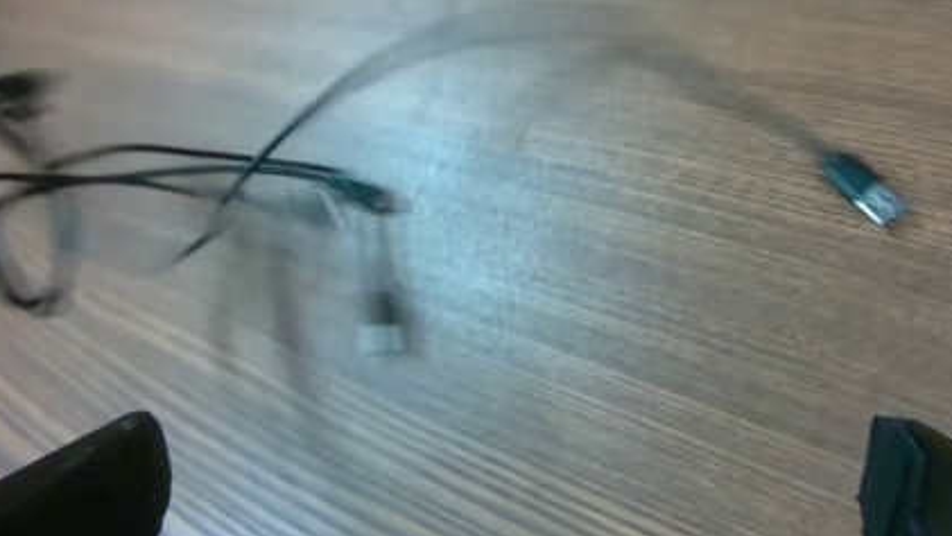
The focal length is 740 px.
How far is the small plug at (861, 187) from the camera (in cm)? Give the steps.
Physical size ≈ 3.4 cm
Edge pixels: (828, 154), (892, 218)
Size in pixels = √((892 - 828)² + (218 - 154)²) = 91 px
Depth = focal length × physical size / size in pixels = 740 × 3.4 / 91 = 27.6 cm
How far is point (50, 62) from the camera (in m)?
0.501
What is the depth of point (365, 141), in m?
0.378
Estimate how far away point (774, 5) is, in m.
0.320
